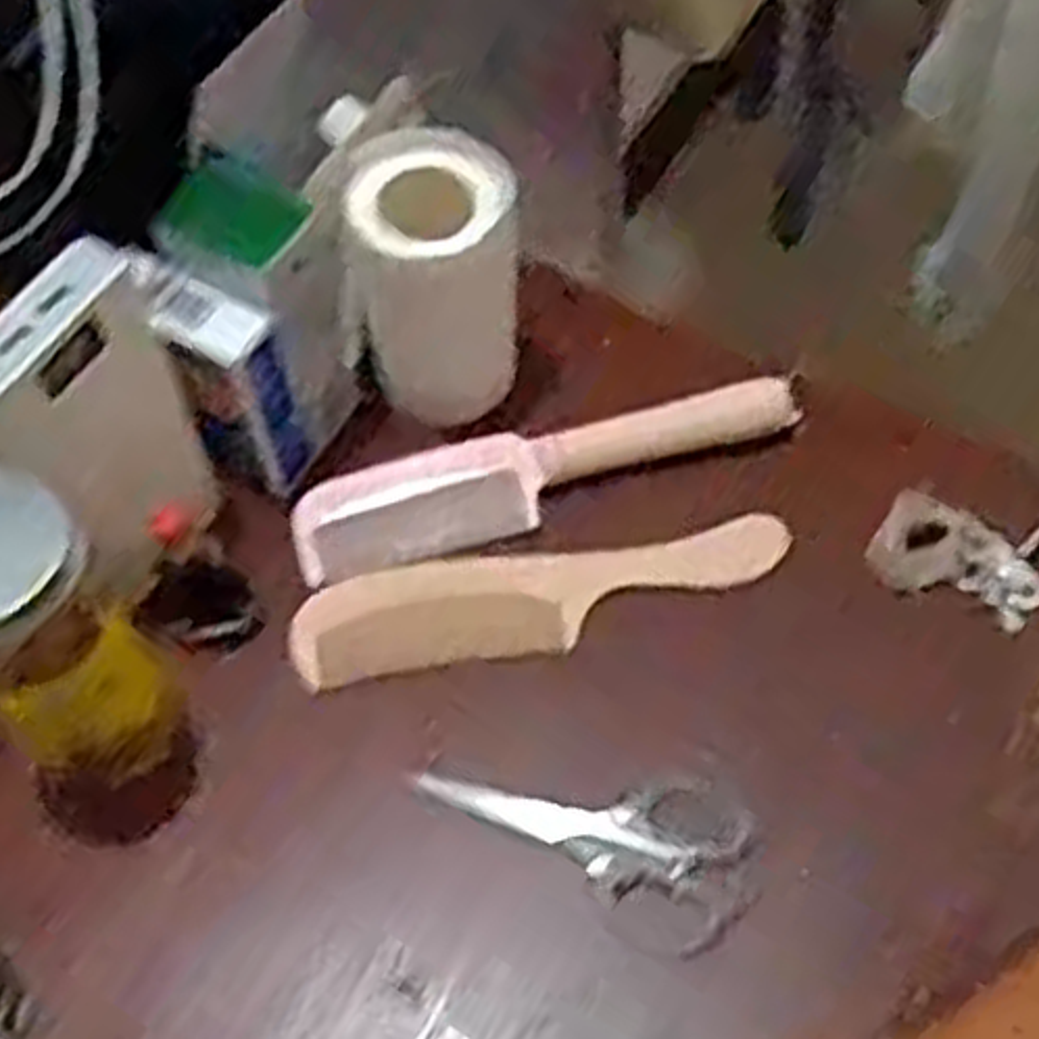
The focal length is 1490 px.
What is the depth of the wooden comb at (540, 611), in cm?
62.1
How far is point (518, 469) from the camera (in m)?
0.638
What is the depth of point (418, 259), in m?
0.593
